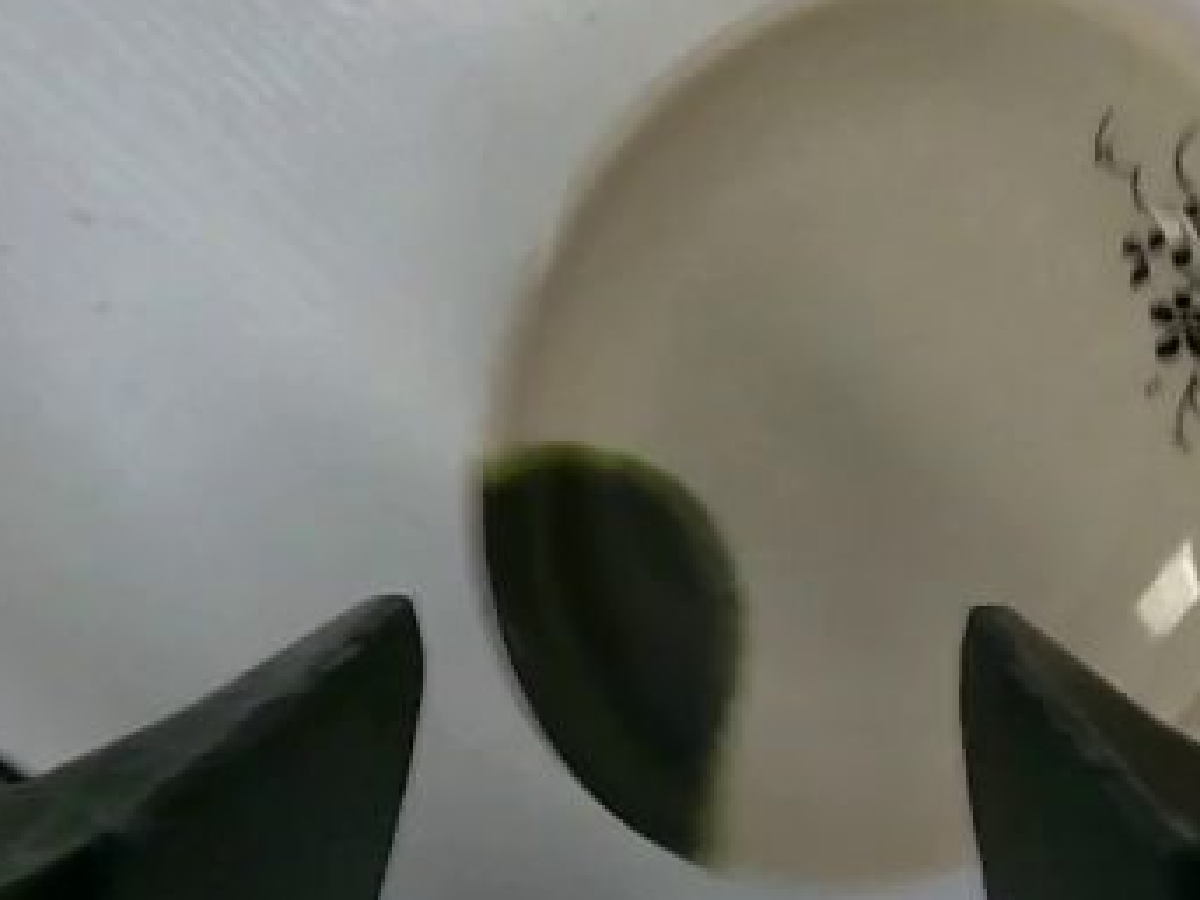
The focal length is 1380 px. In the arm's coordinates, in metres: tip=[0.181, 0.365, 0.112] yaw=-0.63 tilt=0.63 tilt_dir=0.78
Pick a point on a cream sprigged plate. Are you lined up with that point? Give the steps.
Cream sprigged plate: pixel (953, 302)
Going straight down, the gripper lands at: (646, 436)
Error right in the image ~ 0.054 m
Error up in the image ~ 0.022 m
Image right, in the arm's axes = (cos(yaw), sin(yaw)) = (cos(-0.63), sin(-0.63)) = (0.808, -0.589)
Image up, in the arm's axes = (-sin(yaw), cos(yaw)) = (0.589, 0.808)
Move = error right * image right + error up * image up = 0.054 * (0.808, -0.589) + 0.022 * (0.589, 0.808) = (0.057, -0.014) m
Goal = tip + move = (0.181, 0.365) + (0.057, -0.014) = (0.238, 0.351) m
Length of the move = sqrt(0.057**2 + (-0.014)**2) = 0.059 m
Lined up (within 0.02 m)? 0.059 >= 0.02, so no
